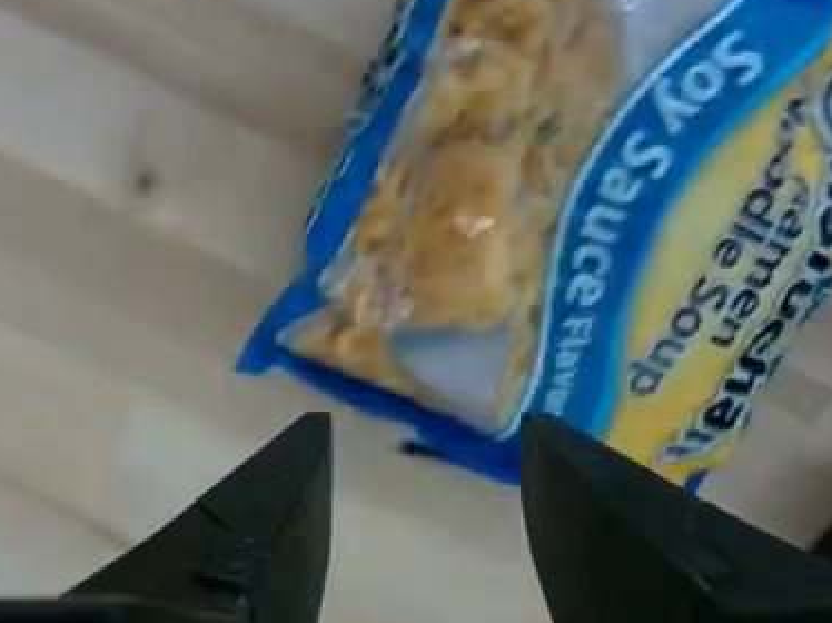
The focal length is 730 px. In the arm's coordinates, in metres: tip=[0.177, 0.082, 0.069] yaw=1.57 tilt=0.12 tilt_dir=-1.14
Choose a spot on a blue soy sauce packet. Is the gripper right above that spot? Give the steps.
Blue soy sauce packet: at (646, 199)
Spot straight below the gripper: (448, 344)
Gap right in the image: about 0.035 m
Gap up in the image: about 0.030 m
Image right, in the arm's axes = (cos(yaw), sin(yaw)) = (cos(1.57), sin(1.57)) = (0.001, 1.000)
Image up, in the arm's axes = (-sin(yaw), cos(yaw)) = (-1.000, 0.001)
Move = gap right * image right + gap up * image up = 0.035 * (0.001, 1.000) + 0.030 * (-1.000, 0.001) = (-0.030, 0.035) m
Target = tip + move = (0.177, 0.082) + (-0.030, 0.035) = (0.147, 0.117) m
Length of the move = sqrt((-0.030)^2 + 0.035^2) = 0.046 m
Lined up (within 0.02 m)? 0.046 >= 0.02, so no
